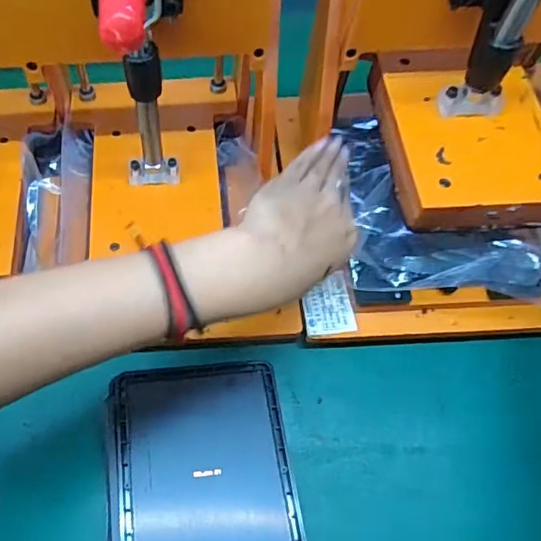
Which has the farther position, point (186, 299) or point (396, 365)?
point (396, 365)

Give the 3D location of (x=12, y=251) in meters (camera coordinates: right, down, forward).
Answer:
(-0.198, -0.014, 0.375)

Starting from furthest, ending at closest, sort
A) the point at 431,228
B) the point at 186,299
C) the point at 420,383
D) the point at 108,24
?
the point at 420,383, the point at 431,228, the point at 186,299, the point at 108,24

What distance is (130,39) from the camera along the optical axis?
0.221 metres

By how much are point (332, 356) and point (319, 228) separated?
0.132 metres

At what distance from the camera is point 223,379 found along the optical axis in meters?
0.386

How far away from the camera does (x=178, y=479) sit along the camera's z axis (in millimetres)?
342

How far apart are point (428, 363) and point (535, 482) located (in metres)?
0.109

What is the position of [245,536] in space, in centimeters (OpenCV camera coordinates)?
(-1.7, 17.5, 32.8)

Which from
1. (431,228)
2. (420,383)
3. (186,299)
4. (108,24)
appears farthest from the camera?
(420,383)

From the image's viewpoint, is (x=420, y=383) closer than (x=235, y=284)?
No

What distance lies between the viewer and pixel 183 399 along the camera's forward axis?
37.4 cm

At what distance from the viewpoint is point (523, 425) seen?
0.421 metres

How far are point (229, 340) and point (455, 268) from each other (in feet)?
0.579

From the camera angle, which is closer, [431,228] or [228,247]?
[228,247]

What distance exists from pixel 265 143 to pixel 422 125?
0.114 metres

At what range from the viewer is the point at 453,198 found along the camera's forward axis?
35.9 centimetres

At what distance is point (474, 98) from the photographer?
0.392 m

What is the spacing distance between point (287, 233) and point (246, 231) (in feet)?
0.086

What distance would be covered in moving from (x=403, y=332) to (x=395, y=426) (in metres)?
0.073

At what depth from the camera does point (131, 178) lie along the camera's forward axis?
410 mm

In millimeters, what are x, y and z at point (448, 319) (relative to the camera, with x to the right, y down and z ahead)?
(136, 41, 436)

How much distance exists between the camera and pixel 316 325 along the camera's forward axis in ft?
1.365
